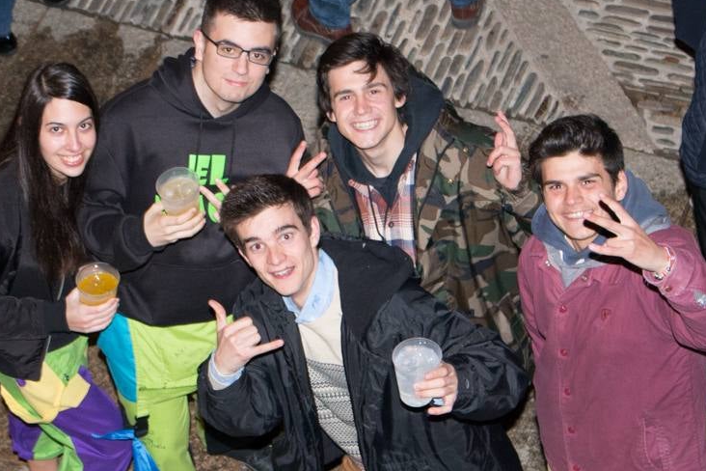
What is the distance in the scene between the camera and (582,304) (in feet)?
15.9

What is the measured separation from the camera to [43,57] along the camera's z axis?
300 inches

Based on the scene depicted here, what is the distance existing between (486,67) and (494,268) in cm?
239

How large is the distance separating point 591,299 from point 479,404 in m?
0.49

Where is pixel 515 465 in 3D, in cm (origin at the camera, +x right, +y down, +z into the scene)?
(55, 77, 519)

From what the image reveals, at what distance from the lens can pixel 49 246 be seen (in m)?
5.14

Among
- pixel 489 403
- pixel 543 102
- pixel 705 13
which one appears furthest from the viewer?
pixel 543 102

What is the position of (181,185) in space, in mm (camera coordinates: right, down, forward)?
(-563, -163, 5083)

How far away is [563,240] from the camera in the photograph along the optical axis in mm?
4821

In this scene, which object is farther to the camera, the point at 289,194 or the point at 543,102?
the point at 543,102

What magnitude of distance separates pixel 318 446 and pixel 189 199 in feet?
3.04

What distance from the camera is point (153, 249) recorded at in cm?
512

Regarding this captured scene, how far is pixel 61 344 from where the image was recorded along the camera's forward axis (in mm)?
5275

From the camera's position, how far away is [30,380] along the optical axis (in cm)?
529

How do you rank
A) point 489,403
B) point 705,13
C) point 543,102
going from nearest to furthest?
point 489,403 < point 705,13 < point 543,102

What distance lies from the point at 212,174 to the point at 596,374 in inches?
58.1

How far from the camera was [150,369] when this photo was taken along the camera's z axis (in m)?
5.48

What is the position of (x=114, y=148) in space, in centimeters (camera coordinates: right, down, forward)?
(-81, -30, 527)

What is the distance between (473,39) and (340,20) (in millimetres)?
658

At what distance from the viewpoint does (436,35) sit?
7.62 m

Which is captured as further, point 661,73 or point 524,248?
point 661,73

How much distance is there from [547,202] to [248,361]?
1.06 metres
